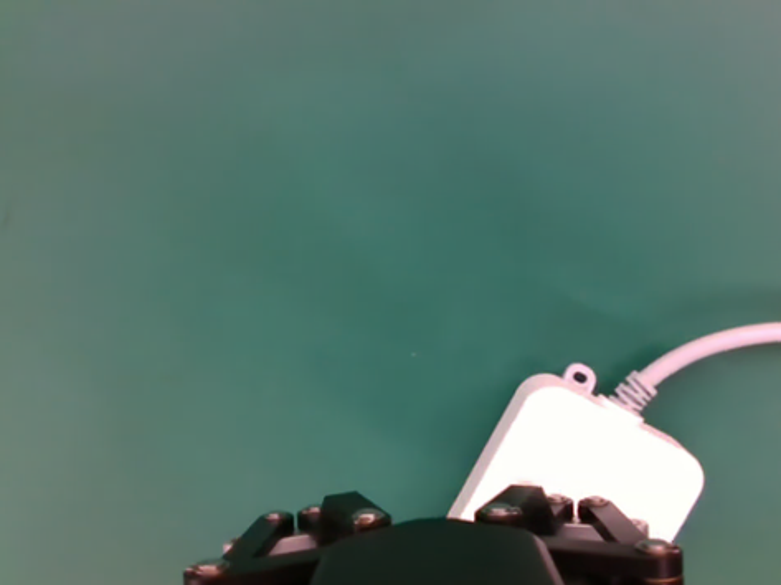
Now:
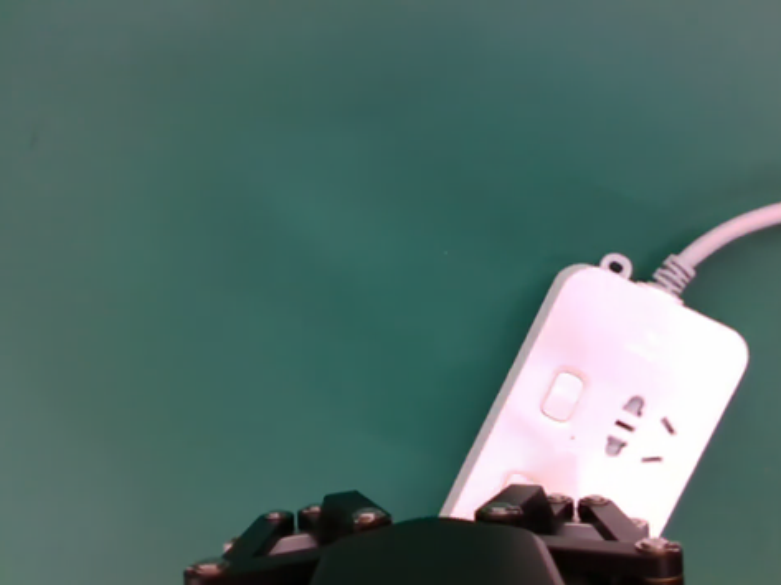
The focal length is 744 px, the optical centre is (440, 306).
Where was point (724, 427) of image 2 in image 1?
[680, 541]
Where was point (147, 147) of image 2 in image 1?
[112, 228]
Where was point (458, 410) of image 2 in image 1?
[412, 509]
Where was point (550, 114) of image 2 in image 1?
[522, 219]
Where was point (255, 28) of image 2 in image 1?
[228, 115]
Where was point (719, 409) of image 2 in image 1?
[673, 533]
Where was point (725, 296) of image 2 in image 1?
[688, 404]
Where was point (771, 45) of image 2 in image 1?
[750, 163]
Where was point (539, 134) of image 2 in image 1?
[510, 238]
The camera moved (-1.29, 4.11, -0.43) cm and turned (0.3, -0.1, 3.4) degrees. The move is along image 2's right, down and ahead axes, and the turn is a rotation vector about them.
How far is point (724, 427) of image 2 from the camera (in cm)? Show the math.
Same point in image 1: (680, 541)
Lens distortion: small
Without the rotation = (680, 541) rotated by (-0.3, 0.1, -3.4) degrees = (695, 531)
Disparity in y = 531 − 427 = 104 px
Pixels from centre = 531 − 306 = 225 px
Depth = (focal length × move down − pixels from centre × move ahead) / disparity = (744 × 4.11 − 225 × (-0.43)) / 104 = (3057.84 − (-96.75)) / 104 = 3154.59 / 104 = 30.3 cm
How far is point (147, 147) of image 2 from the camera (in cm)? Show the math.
Same point in image 1: (112, 228)
Lens distortion: small
Without the rotation = (112, 228) rotated by (-0.3, 0.1, -3.4) degrees = (110, 252)
Disparity in y = 252 − 147 = 105 px
Pixels from centre = 252 − 306 = -54 px
Depth = (focal length × move down − pixels from centre × move ahead) / disparity = (744 × 4.11 − (-54) × (-0.43)) / 105 = (3057.84 − 23.22) / 105 = 3034.62 / 105 = 28.9 cm
